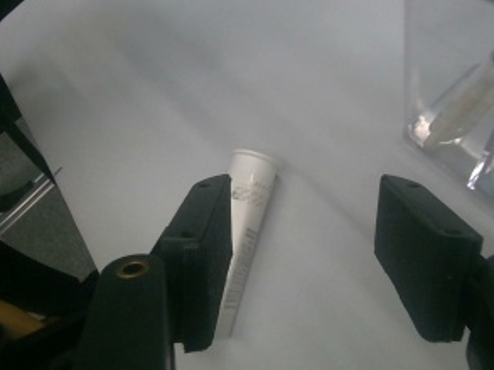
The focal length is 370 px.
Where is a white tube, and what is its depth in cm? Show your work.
Location: (255, 168)
Opposite edges: (220, 337), (257, 152)
Apparent size = √((257 - 220)² + (337 - 152)²) = 189 px
True size ≈ 9.0 cm
Depth = focal length · true size / apparent size = 370 · 9.0 / 189 = 17.6 cm
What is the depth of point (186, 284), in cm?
7.4
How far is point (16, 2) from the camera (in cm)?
35.0
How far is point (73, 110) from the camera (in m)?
0.270
